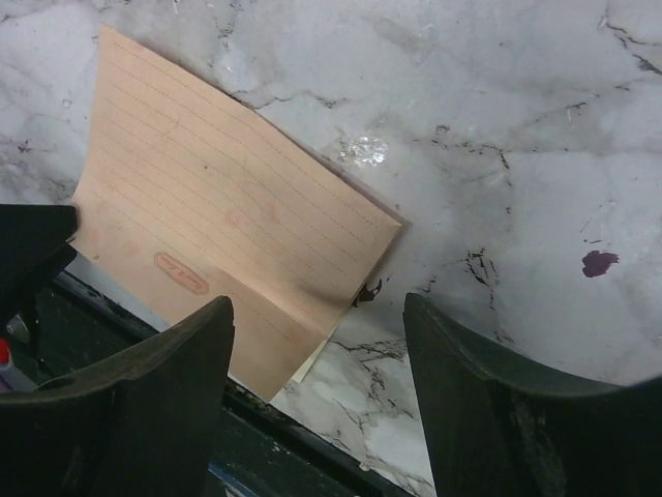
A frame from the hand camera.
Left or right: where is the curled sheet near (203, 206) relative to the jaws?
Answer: Easy: left.
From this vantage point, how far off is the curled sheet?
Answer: Roughly 18.1 cm from the viewpoint.
